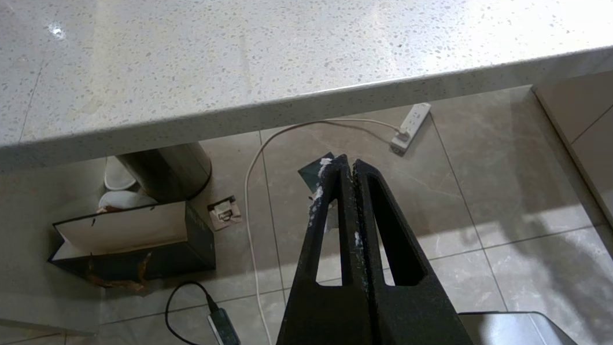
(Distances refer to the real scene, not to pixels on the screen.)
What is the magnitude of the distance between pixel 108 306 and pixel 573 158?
1.486m

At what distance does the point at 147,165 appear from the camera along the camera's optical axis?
40.79 inches

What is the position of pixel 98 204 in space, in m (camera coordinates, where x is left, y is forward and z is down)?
(0.604, 1.113, 0.094)

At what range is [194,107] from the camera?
31.2cm

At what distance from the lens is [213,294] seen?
1072 mm

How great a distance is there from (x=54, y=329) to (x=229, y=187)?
59.1 cm

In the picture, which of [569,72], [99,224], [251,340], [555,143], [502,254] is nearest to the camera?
[569,72]

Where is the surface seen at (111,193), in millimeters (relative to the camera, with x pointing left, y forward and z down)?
(580, 1144, 61)

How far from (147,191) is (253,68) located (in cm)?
91.7

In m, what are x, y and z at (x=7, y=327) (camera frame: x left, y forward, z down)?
(0.846, 1.073, 0.440)

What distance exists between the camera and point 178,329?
1038 millimetres

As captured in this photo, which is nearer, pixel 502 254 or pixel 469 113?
pixel 502 254

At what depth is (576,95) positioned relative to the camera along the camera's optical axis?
3.644 feet

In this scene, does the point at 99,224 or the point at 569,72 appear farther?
the point at 99,224

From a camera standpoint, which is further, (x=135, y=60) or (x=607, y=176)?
(x=607, y=176)

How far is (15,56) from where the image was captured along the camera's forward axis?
344 mm

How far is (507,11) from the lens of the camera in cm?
35.8

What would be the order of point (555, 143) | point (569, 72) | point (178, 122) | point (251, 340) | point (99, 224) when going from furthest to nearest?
point (555, 143) > point (251, 340) > point (99, 224) > point (569, 72) > point (178, 122)

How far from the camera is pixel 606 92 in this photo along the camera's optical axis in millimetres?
1005

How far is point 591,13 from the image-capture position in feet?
1.161

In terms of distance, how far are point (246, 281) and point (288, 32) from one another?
0.873 meters

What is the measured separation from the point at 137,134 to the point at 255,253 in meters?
0.854

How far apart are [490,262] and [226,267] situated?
0.777m
